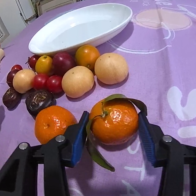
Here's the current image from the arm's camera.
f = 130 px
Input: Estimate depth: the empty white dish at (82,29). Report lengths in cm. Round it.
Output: ~29 cm
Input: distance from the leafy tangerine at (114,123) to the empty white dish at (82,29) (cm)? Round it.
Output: ~27 cm
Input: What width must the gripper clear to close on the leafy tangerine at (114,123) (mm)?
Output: ~38 mm
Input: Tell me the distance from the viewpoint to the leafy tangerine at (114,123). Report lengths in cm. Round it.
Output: ~10 cm
